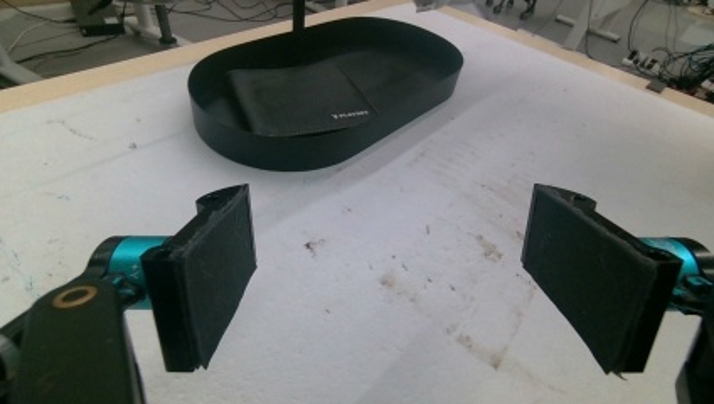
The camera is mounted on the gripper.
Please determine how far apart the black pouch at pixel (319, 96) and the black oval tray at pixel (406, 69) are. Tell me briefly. roughly 15.0cm
